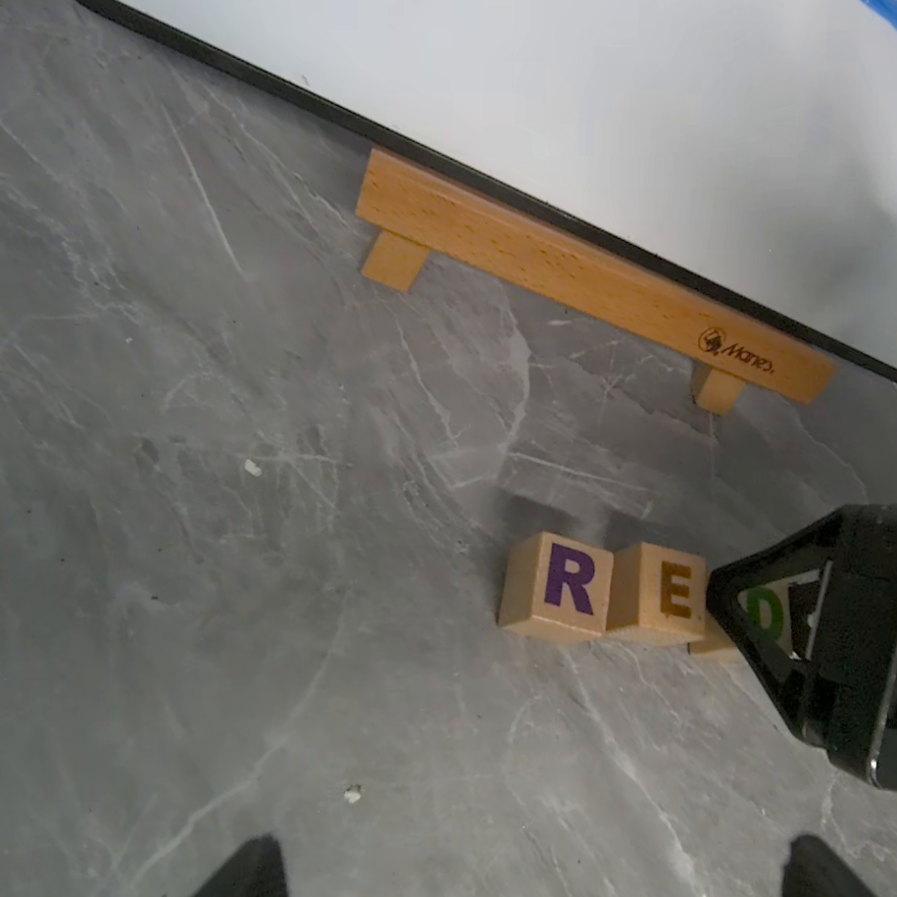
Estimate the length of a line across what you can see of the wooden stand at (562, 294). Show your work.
Physical size ~ 18.5 cm
Edge pixels: (357, 206), (809, 400)
Apparent size = sqrt((809 - 357)**2 + (400 - 206)**2) = 492 px
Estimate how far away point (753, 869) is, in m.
0.26
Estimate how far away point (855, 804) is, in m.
0.29
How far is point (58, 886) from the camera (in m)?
0.17
